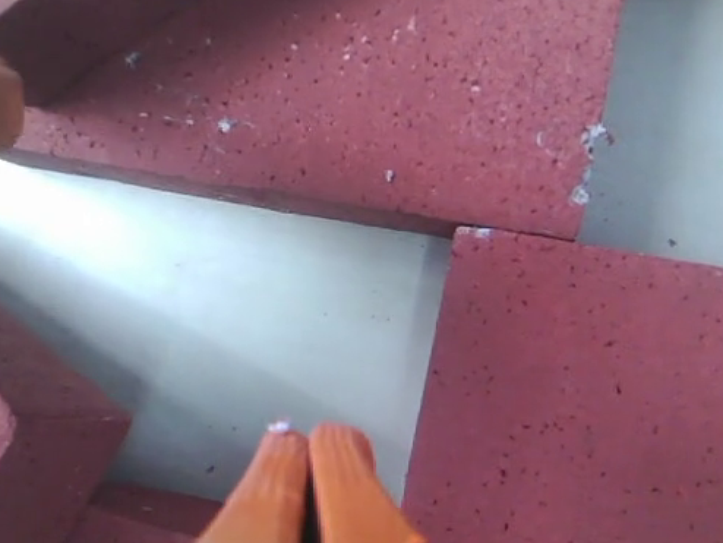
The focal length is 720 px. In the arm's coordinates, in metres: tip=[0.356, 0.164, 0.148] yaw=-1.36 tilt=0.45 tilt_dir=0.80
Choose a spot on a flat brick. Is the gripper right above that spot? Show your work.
Flat brick: at (609, 409)
Spot straight below the gripper: (414, 378)
Offset right in the image ≈ 0.063 m
Offset up in the image ≈ -0.001 m
Image right, in the arm's axes = (cos(yaw), sin(yaw)) = (cos(-1.36), sin(-1.36)) = (0.209, -0.978)
Image up, in the arm's axes = (-sin(yaw), cos(yaw)) = (0.978, 0.209)
Move = offset right * image right + offset up * image up = 0.063 * (0.209, -0.978) + (-0.001) * (0.978, 0.209) = (0.012, -0.062) m
Goal = tip + move = (0.356, 0.164) + (0.012, -0.062) = (0.368, 0.102) m
Distance to move = sqrt(0.012^2 + (-0.062)^2) = 0.063 m
Lined up (within 0.02 m)? 0.063 >= 0.02, so no
